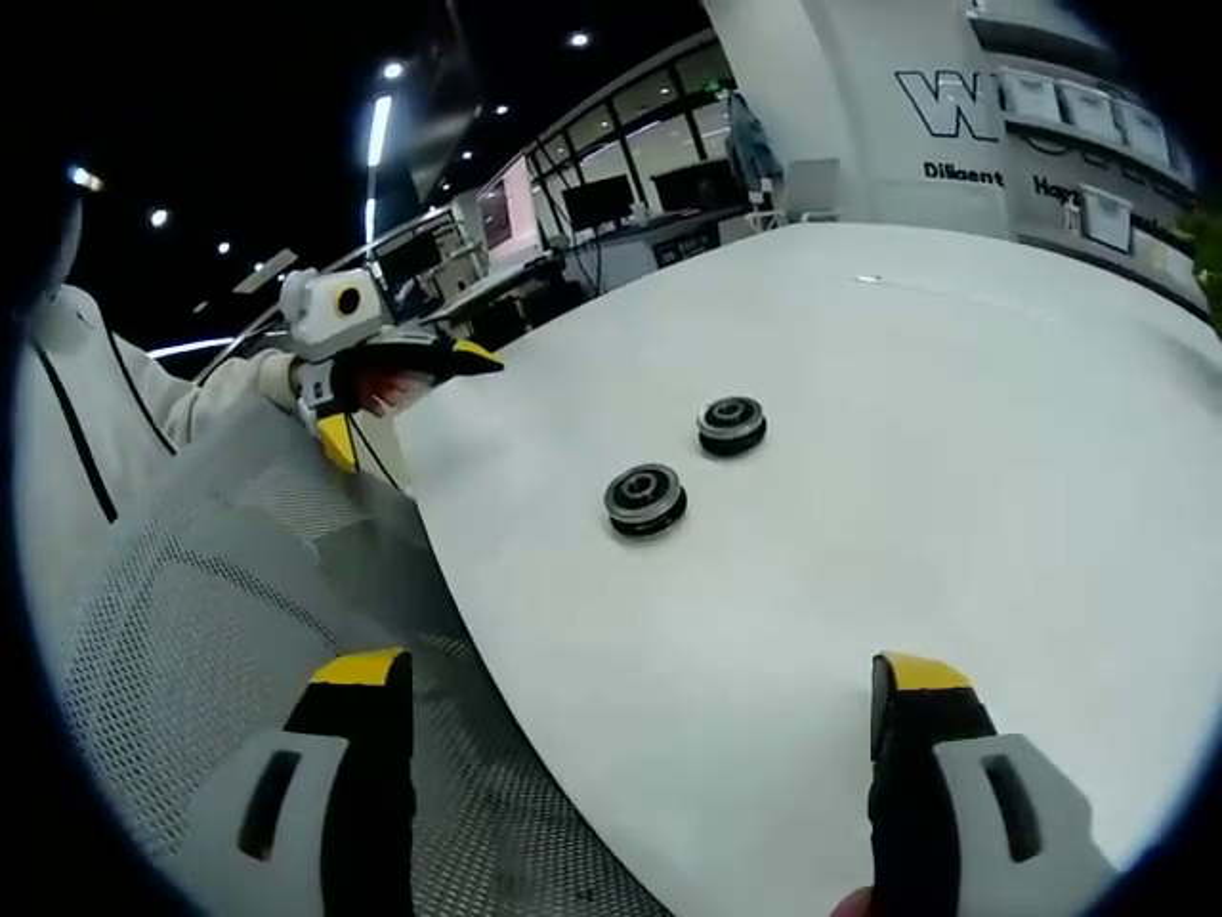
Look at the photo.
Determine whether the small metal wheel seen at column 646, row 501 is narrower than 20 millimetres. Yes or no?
No
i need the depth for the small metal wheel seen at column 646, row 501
Roughly 20.8 centimetres.
